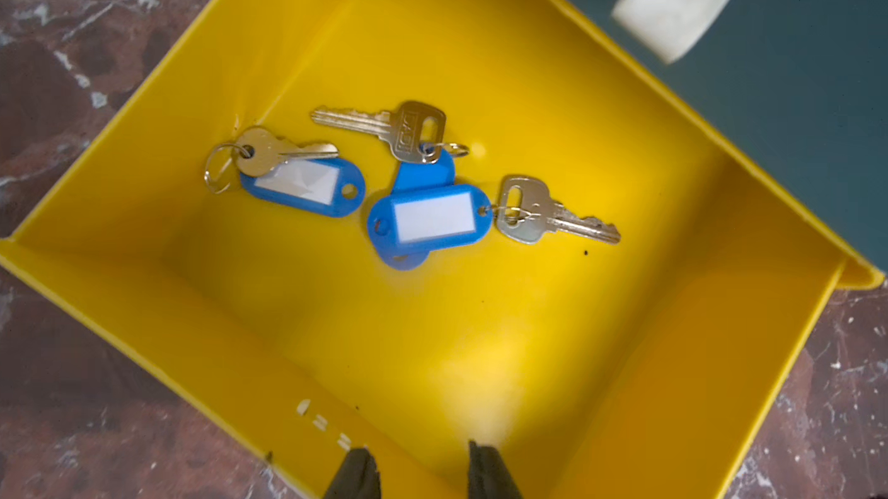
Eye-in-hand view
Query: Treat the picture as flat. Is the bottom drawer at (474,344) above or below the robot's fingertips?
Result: Above
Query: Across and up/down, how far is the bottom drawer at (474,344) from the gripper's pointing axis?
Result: Right by 2.1cm, down by 2.6cm
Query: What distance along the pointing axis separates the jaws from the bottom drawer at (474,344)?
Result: 6.9cm
